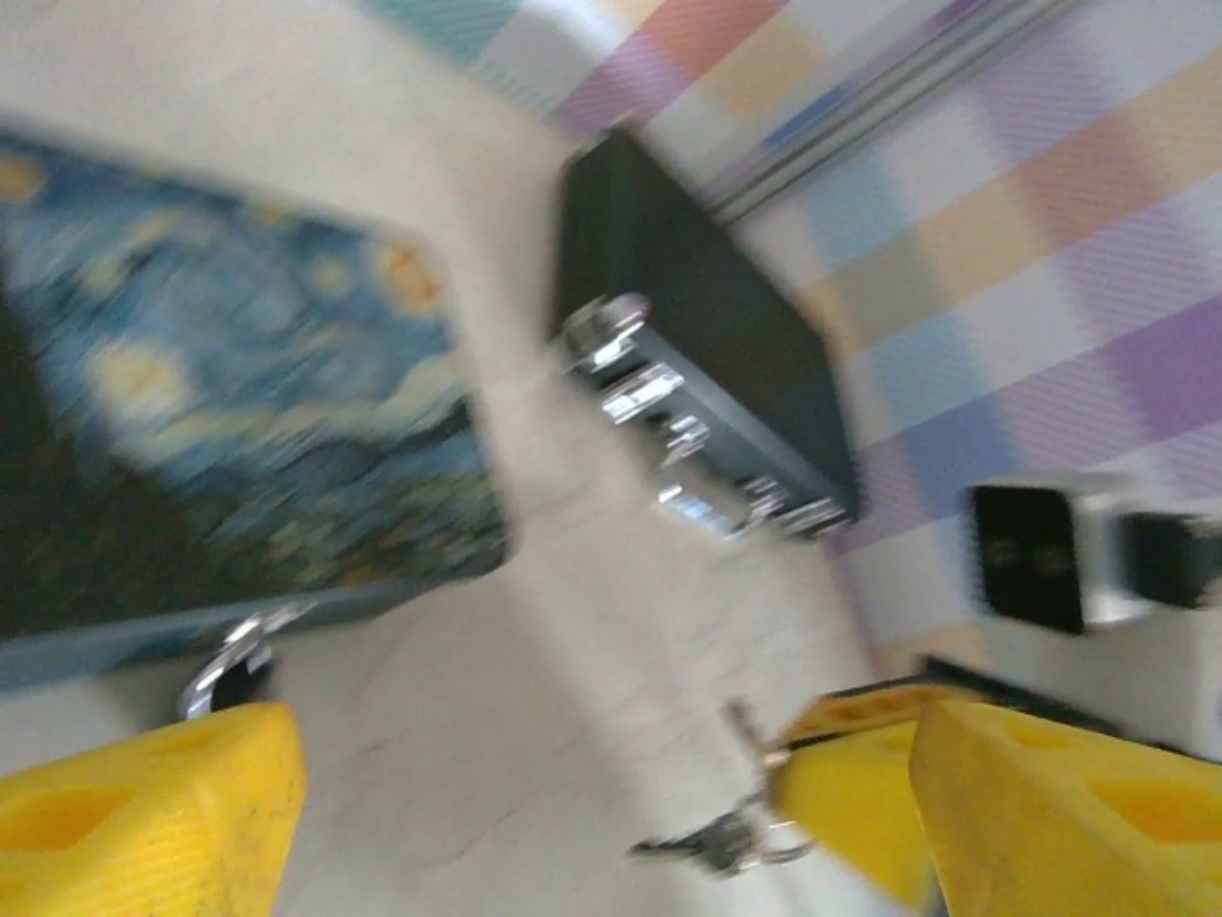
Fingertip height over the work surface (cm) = 18.6
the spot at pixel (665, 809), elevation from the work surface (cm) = 0.0
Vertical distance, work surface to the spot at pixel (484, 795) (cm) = 0.0
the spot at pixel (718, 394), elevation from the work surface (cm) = 6.2
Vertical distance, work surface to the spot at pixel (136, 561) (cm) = 7.5
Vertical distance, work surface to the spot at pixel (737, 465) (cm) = 3.1
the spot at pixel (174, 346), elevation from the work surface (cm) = 7.6
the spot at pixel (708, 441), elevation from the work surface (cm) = 3.3
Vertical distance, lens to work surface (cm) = 25.1
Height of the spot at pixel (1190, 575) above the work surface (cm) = 24.5
